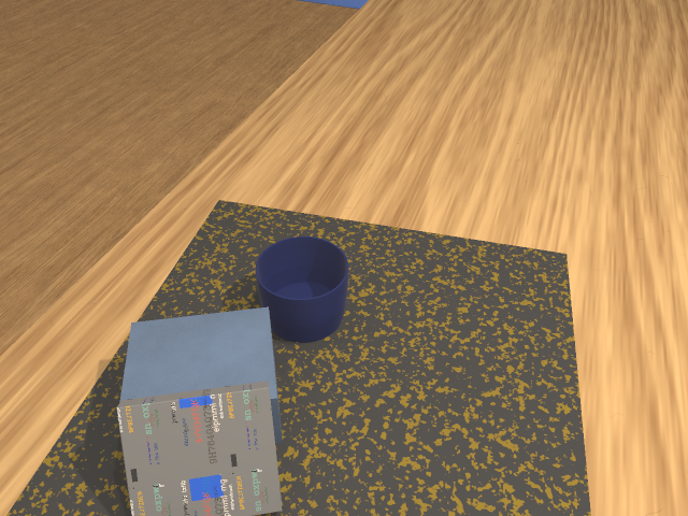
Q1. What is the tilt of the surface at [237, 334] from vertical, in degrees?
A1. 90°

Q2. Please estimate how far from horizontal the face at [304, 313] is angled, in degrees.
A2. 89°

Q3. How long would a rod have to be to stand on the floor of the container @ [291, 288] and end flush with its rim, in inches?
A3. 1.8 inches

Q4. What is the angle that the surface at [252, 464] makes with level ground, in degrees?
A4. 54°

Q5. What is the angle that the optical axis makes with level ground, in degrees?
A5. 42°

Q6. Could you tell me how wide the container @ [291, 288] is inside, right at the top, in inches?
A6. 2.5 inches

